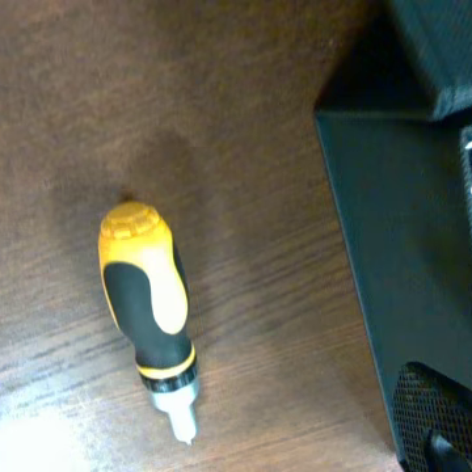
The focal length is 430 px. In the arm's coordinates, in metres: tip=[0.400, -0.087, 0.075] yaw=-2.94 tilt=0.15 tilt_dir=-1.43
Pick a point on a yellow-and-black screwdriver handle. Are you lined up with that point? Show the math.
Yellow-and-black screwdriver handle: pixel (144, 282)
Going straight down, the gripper lands at: (192, 258)
Error right in the picture ≈ -0.016 m
Error up in the picture ≈ 0.002 m
Picture right, in the arm's axes = (cos(yaw), sin(yaw)) = (cos(-2.94), sin(-2.94)) = (-0.980, -0.200)
Picture up, in the arm's axes = (-sin(yaw), cos(yaw)) = (0.200, -0.980)
Move = error right × picture right + error up × picture up = -0.016 × (-0.980, -0.200) + 0.002 × (0.200, -0.980) = (0.016, 0.001) m
Goal = tip + move = (0.400, -0.087) + (0.016, 0.001) = (0.416, -0.086) m
Length of the move = √(0.016² + 0.001²) = 0.016 m
Lined up (within 0.02 m)? 0.016 < 0.02, so yes
